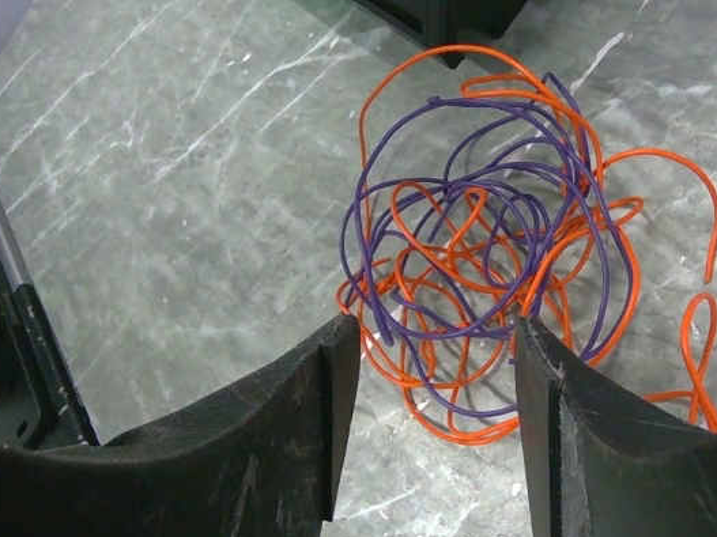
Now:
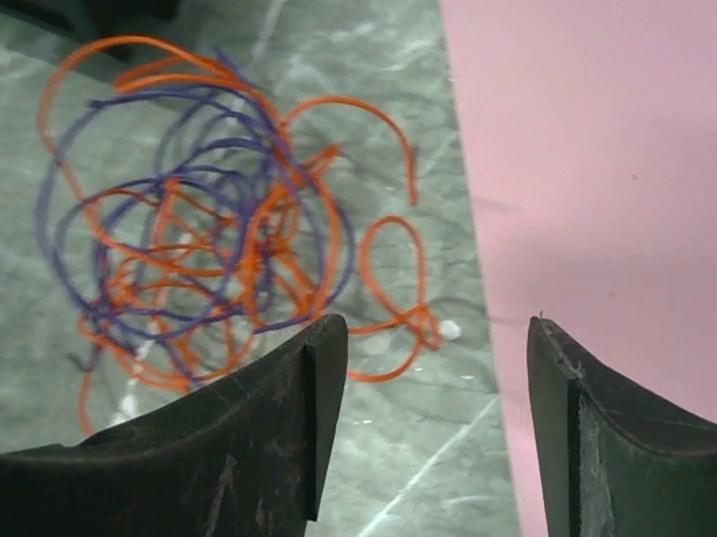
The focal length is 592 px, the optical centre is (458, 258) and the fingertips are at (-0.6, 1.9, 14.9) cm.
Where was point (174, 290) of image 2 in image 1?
[424, 289]
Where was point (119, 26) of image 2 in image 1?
[457, 35]
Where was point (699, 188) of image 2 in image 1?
out of view
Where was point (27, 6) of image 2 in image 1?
[385, 2]
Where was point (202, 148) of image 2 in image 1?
[497, 164]
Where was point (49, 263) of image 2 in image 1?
[316, 228]
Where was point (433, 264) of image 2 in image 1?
[713, 352]
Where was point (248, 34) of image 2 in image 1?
[569, 68]
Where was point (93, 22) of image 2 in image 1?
[443, 28]
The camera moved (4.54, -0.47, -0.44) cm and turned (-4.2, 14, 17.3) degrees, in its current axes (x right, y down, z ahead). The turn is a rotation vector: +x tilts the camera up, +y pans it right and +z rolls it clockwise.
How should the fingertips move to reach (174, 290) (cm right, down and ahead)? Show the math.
Same point in image 1: (424, 289)
Lens distortion: small
With the camera's turn undone = (424, 289) rotated by (4.2, -14, -17.3) degrees = (281, 278)
Shift in x = 281 - 174 = 107 px
Pixels from centre = 281 - 458 = -177 px
Depth = (focal length · move right - pixels from centre · move ahead) / shift = (592 · 4.54 - (-177) · (-0.44)) / 107 = (2687.68 - 77.88) / 107 = 2609.8 / 107 = 24.4 cm
Right of the camera = (x - centre x) · depth / focal length = (174 - 458) · 24.4 / 592 = -11.7 cm
Down from the camera = (y - centre y) · depth / focal length = (290 - 258) · 24.4 / 592 = 1.3 cm
From the fingertips = (right, down, depth) - fingertips = (-11.7, 1.3, 24.4) - (-0.6, 1.9, 14.9) = (-11.1, -0.6, 9.5) cm
Between the fingers? no
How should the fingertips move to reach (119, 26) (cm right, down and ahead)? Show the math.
Same point in image 1: (457, 35)
Lens distortion: small
With the camera's turn undone = (457, 35) rotated by (4.2, -14, -17.3) degrees = (229, 7)
Shift in x = 229 - 119 = 110 px
Pixels from centre = 229 - 458 = -229 px
Depth = (focal length · move right - pixels from centre · move ahead) / shift = (592 · 4.54 - (-229) · (-0.44)) / 110 = (2687.68 - 100.76) / 110 = 2586.92 / 110 = 23.5 cm
Right of the camera ≈ -13.6 cm
Down from the camera ≈ -9.3 cm
From the fingertips = (right, down, depth) - fingertips = (-13.6, -9.3, 23.5) - (-0.6, 1.9, 14.9) = (-13.0, -11.2, 8.6) cm
Between the fingers? no
